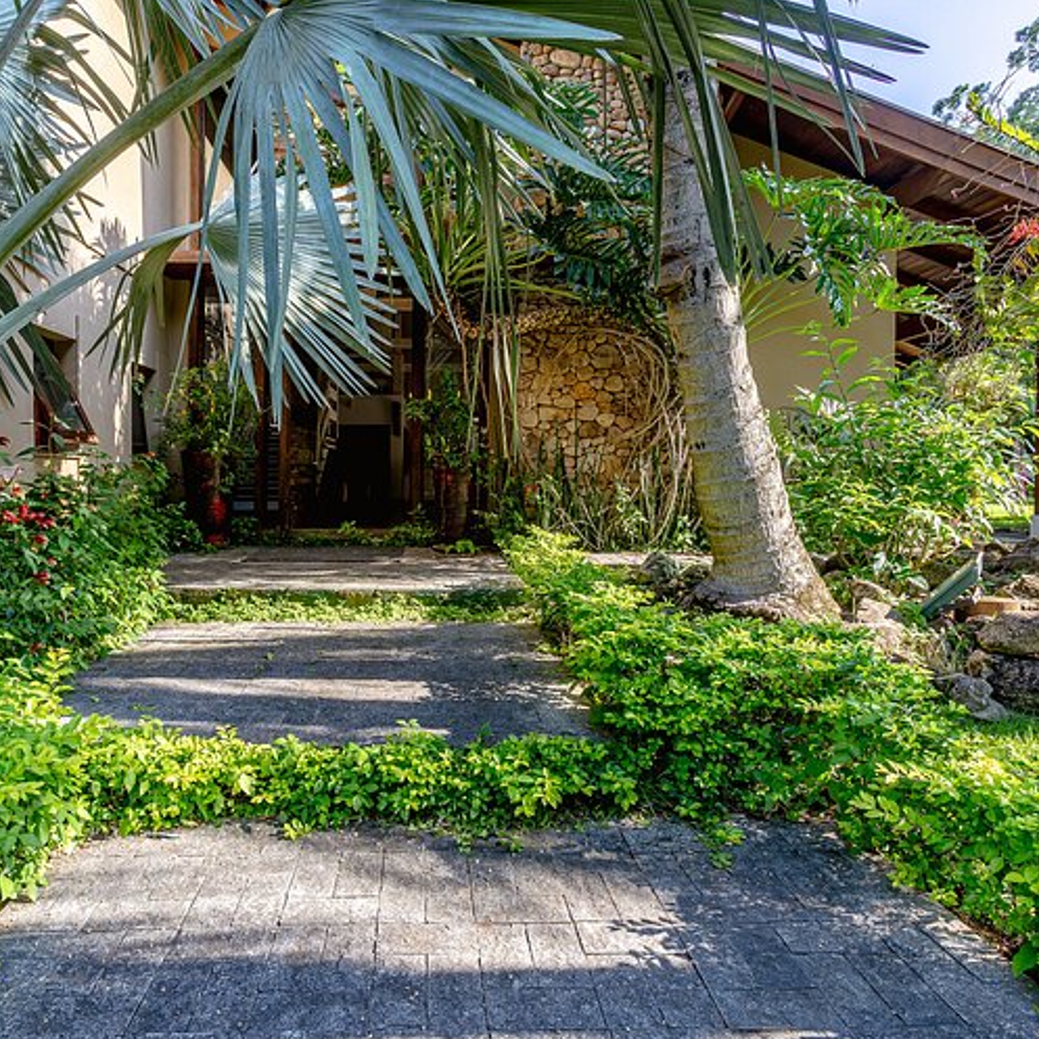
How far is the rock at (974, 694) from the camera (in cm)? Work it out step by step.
Edges: (952, 675), (1005, 719)
Real size ≈ 32.4 cm
Size in the image = √((1005 − 952)² + (719 − 675)²) = 69 px
Focal length ≈ 780 px
Depth = focal length × real size / size in the image = 780 × 32.4 / 69 = 366.3 cm
